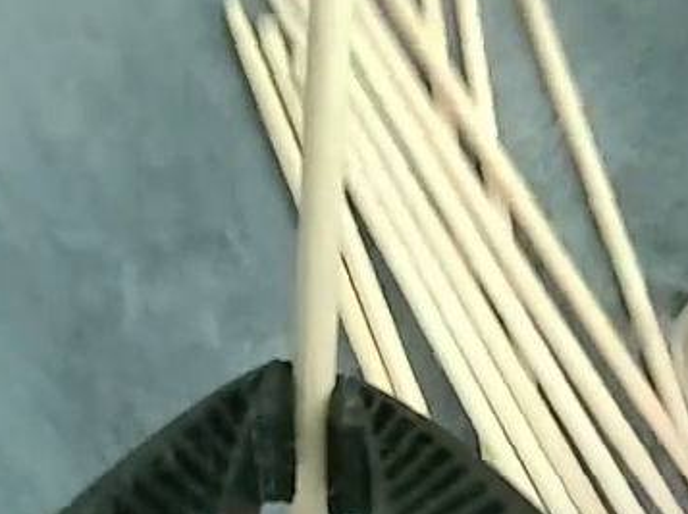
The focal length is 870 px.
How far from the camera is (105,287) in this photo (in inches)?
8.80

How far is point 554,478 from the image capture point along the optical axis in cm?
20.7

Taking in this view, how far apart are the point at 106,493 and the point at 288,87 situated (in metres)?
0.149

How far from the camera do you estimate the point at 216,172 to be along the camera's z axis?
0.228 meters

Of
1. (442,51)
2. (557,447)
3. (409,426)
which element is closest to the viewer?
(409,426)

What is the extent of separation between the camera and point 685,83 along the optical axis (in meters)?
0.227

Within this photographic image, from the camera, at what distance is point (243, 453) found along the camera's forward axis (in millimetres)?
109

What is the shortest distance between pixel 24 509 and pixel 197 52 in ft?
0.404

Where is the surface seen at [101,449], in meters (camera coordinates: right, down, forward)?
(-0.059, 0.047, 0.215)

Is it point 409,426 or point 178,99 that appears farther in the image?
point 178,99

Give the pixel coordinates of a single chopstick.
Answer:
(322, 56)

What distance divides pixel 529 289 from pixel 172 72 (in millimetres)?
110

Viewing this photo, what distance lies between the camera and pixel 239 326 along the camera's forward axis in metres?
0.220

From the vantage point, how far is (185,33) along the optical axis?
9.28 inches

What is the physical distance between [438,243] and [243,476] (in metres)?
0.121

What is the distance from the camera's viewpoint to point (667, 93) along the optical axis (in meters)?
0.227

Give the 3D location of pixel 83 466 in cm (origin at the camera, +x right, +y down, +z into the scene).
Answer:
(-6.3, 5.1, 21.5)

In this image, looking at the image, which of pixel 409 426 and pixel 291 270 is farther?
pixel 291 270
